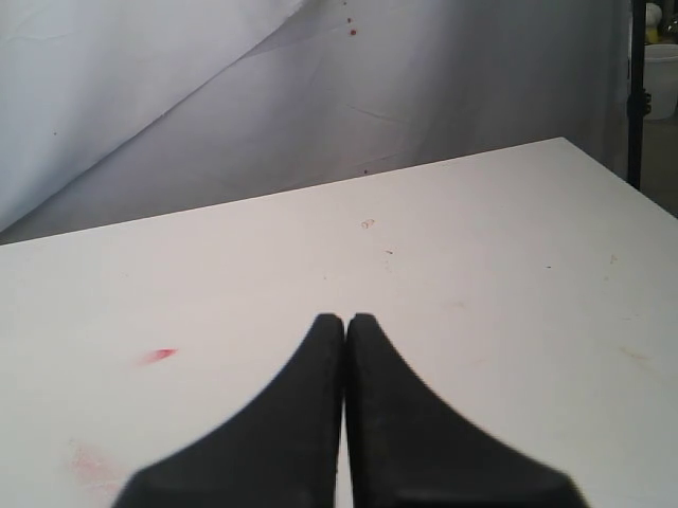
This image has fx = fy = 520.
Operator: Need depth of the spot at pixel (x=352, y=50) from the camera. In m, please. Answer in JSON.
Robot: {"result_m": 0.909}
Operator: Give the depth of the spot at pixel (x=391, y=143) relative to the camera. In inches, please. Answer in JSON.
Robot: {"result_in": 39.1}
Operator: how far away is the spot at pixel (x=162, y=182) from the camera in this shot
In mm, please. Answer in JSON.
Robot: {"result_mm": 1000}
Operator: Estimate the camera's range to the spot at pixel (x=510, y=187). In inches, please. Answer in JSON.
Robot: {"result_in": 24.5}
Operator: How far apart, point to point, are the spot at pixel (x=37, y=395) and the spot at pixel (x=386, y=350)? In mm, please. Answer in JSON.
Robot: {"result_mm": 448}
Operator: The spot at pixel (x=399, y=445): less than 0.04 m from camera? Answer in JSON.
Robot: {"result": false}
